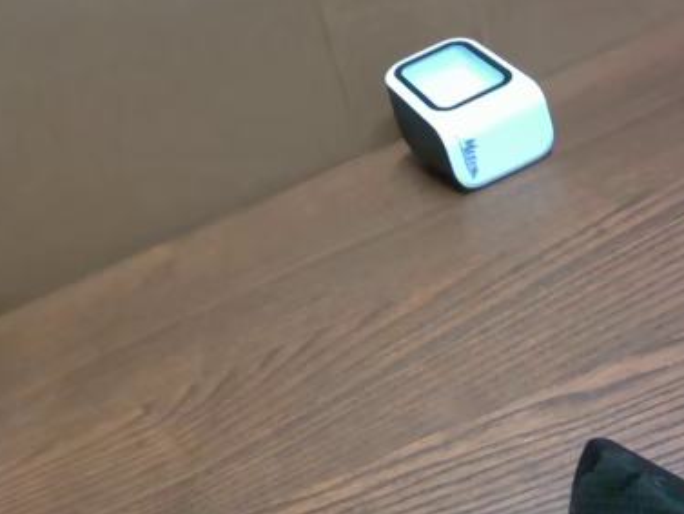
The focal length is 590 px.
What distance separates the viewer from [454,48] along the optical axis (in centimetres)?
54.1

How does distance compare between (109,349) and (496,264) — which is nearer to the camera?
(496,264)

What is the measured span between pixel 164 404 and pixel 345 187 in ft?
0.94

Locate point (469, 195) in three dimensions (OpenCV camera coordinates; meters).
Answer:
(0.100, -0.050, 0.500)

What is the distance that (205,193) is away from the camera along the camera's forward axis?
62.3 cm

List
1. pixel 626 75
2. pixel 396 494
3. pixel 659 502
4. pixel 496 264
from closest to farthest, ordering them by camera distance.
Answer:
pixel 659 502 → pixel 396 494 → pixel 496 264 → pixel 626 75

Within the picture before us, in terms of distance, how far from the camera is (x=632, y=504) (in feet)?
0.26

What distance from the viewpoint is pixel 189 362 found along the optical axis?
0.42m

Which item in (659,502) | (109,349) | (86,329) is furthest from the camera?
(86,329)

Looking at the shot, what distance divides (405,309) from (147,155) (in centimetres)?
33.8

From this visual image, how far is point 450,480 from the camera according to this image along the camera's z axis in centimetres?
28.3

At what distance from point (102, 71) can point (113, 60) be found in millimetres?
15

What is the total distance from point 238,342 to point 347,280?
9.3cm

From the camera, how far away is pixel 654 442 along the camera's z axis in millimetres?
274

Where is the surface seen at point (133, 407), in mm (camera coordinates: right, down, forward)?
(-146, 106, 395)

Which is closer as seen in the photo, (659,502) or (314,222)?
(659,502)

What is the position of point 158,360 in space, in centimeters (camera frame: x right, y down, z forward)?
(-13.9, 7.9, 43.3)

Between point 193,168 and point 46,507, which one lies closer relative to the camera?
point 46,507

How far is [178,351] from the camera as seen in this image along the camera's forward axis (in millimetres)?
437

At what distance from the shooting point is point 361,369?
0.36 meters

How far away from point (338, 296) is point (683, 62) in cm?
39.6

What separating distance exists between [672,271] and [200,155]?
426 millimetres

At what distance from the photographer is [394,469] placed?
296 mm
